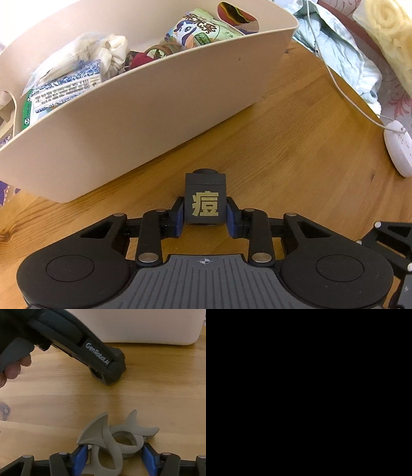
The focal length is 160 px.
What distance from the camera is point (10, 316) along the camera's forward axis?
0.09 meters

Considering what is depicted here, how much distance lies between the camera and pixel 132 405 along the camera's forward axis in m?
0.20

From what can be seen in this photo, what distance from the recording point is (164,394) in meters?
0.20

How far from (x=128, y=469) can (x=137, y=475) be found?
0.037 ft

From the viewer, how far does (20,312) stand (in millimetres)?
88

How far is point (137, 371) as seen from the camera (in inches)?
9.12

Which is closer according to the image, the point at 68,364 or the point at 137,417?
the point at 137,417

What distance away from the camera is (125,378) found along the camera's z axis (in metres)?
0.23

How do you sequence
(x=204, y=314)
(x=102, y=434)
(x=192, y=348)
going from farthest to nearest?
1. (x=192, y=348)
2. (x=204, y=314)
3. (x=102, y=434)

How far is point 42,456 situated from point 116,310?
0.713 feet

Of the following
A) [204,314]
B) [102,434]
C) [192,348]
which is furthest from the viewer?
[192,348]

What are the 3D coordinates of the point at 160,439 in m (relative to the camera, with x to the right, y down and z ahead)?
(0.064, 0.051, 0.168)

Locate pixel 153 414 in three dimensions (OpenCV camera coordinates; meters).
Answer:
(0.060, 0.026, 0.188)

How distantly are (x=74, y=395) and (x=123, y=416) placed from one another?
7.9cm

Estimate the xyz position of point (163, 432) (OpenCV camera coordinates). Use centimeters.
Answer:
(6.8, 4.4, 17.2)

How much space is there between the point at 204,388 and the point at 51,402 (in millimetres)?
219

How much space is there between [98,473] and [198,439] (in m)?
0.12

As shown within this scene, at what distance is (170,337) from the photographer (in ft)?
0.74

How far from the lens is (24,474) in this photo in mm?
67

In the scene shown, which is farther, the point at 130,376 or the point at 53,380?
the point at 53,380

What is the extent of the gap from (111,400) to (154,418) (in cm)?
6.1

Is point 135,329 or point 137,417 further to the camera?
point 135,329

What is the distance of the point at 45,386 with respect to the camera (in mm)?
256
